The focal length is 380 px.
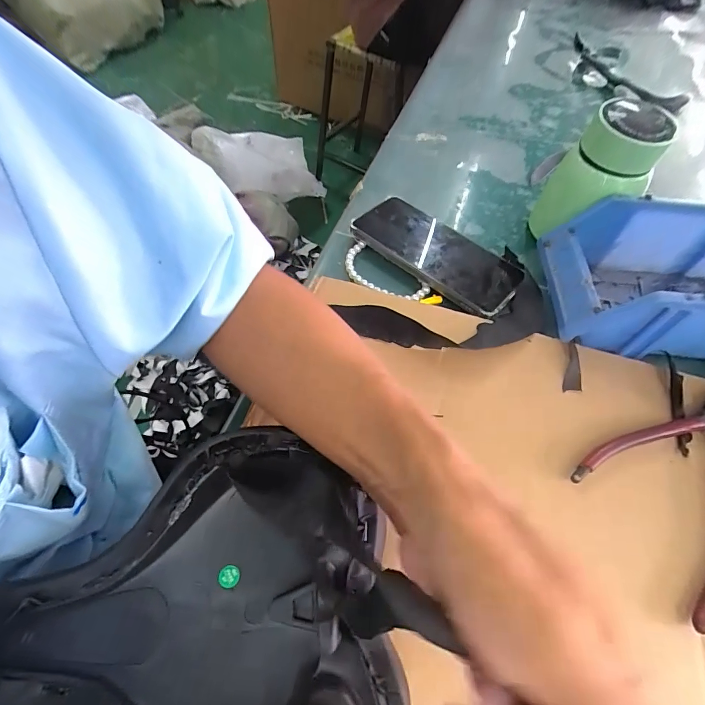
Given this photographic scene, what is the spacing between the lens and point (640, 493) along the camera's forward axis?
0.820 ft

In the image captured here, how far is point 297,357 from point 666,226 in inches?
13.90

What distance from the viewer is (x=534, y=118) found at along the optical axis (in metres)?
0.574

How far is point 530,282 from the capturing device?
359mm

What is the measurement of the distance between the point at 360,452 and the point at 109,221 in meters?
0.158

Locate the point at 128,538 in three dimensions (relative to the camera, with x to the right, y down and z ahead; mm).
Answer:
(-113, 94, 193)

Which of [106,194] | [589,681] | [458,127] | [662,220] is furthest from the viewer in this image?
[458,127]

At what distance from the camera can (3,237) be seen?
143 millimetres

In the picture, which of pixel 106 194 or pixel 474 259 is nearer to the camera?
pixel 106 194

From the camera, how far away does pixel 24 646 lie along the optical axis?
180 millimetres

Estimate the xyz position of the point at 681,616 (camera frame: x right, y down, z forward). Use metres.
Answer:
(0.185, 0.149, 0.216)

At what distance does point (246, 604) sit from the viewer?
191 millimetres

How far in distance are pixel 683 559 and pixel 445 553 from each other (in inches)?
8.59

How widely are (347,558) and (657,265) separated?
0.395 metres

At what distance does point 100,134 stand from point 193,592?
0.219m

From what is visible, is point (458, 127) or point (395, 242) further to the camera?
point (458, 127)

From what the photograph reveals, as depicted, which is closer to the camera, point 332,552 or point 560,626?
point 560,626

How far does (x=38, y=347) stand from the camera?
6.87 inches

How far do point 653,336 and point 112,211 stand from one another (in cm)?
36.0

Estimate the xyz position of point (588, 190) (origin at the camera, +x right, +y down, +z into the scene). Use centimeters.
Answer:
(21.3, -14.6, 34.6)

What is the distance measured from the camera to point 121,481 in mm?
307

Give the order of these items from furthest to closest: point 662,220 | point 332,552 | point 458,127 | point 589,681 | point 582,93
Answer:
point 582,93 → point 458,127 → point 662,220 → point 332,552 → point 589,681

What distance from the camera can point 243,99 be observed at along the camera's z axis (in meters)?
2.332
